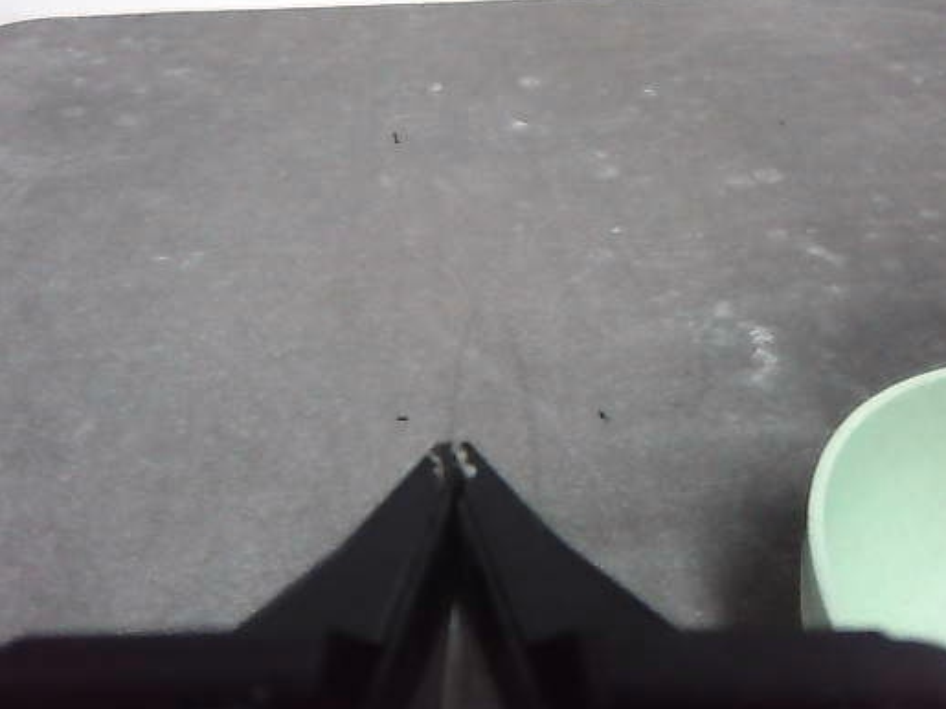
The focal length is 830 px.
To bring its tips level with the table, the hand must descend 115 mm.
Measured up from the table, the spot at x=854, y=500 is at 54 mm.
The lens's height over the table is 214 mm.
